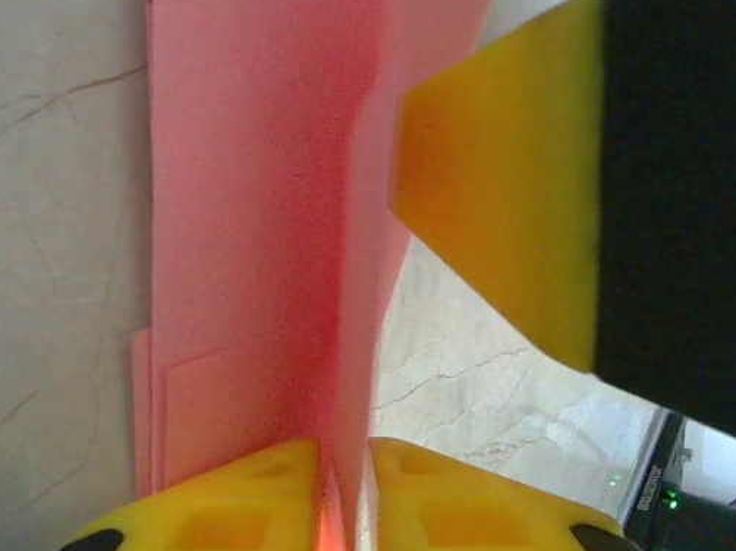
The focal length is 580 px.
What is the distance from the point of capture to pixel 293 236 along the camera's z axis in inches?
3.62

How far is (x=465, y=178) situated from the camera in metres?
0.064

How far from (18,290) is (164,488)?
3.5cm

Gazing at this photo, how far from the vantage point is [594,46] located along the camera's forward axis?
0.048m

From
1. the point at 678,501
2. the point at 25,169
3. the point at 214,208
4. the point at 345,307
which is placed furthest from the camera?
the point at 678,501

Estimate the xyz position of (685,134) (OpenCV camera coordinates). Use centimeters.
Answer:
(2.5, -1.1, 4.6)

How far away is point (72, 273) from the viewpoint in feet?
0.211

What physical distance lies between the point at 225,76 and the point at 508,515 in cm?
6.7

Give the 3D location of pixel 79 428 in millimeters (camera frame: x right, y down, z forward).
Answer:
(-35, 18, 68)

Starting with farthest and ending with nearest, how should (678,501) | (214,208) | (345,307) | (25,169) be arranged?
(678,501) → (345,307) → (214,208) → (25,169)

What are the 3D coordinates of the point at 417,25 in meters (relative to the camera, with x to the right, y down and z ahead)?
(0.010, -0.051, 0.115)

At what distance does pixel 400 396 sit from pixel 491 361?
0.048 meters

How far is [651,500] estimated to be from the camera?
386 millimetres

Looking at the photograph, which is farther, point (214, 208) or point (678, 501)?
point (678, 501)

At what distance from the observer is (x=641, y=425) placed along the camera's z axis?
0.366 metres

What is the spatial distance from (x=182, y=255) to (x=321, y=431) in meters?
0.044

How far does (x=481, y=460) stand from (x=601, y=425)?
0.141 meters

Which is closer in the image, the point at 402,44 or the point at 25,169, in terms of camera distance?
the point at 25,169

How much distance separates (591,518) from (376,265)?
5.5 centimetres

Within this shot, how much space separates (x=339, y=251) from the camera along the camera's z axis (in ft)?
0.333

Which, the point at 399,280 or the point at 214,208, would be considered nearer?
the point at 214,208

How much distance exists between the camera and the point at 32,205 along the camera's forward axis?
60mm

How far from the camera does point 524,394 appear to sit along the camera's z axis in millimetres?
191
